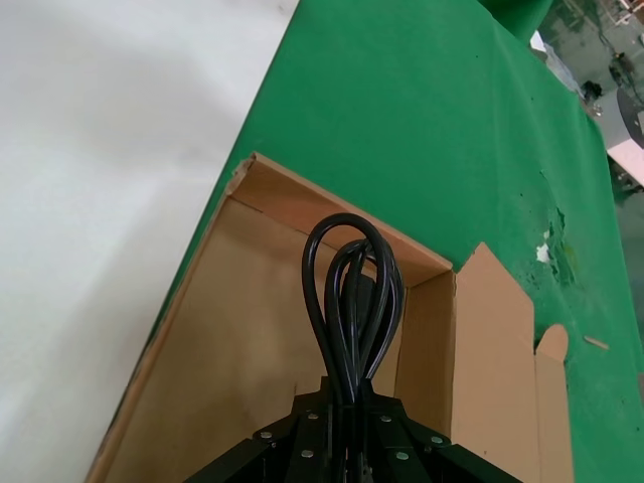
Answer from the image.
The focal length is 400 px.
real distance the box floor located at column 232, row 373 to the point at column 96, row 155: 16.0 cm.
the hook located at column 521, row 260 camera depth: No hook visible.
